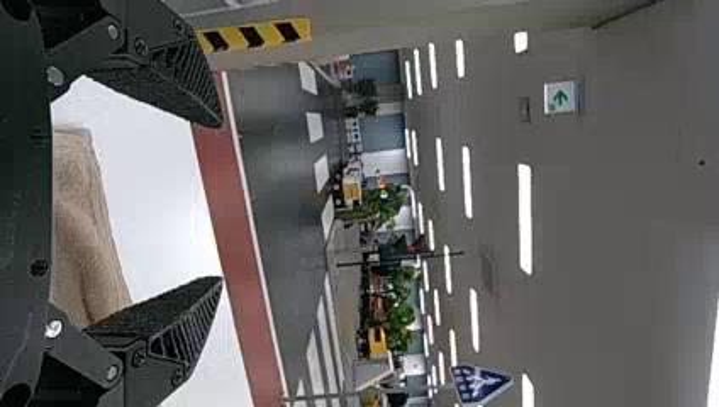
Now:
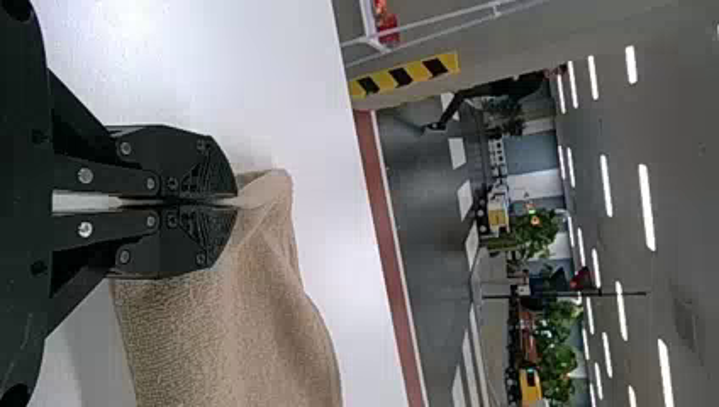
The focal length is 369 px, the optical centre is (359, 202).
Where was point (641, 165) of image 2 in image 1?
[464, 146]
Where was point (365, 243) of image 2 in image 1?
[185, 176]
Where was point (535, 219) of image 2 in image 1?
[384, 193]
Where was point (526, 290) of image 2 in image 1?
[376, 258]
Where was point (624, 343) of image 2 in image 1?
[449, 295]
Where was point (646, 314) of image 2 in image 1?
[465, 270]
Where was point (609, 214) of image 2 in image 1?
[441, 189]
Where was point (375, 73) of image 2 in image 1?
[224, 29]
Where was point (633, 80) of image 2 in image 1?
[461, 74]
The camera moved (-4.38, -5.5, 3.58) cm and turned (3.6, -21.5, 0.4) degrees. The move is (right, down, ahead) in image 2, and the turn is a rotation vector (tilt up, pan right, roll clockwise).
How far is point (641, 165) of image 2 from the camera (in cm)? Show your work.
Match in image 1: (464, 146)
Lens distortion: small
Without the rotation = (464, 146) rotated by (-3.6, 21.5, -0.4) degrees = (639, 159)
Parallax in y = 159 - 165 = -6 px, too small to triangulate
Estimated depth ≈ 530.9 cm
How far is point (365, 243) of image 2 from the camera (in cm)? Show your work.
Match in image 1: (185, 176)
Lens distortion: small
Without the rotation = (185, 176) rotated by (-3.6, 21.5, -0.4) degrees = (335, 201)
Parallax in y = 201 - 243 = -42 px
Pixels from centre = 201 - 202 = -1 px
Depth = (focal length × move down - pixels from centre × move ahead) / parallax = (369 × (-5.5) - (-1) × 3.58) / (-42) = (-2029.5 - (-3.58)) / (-42) = -2025.92 / (-42) = 48.2 cm
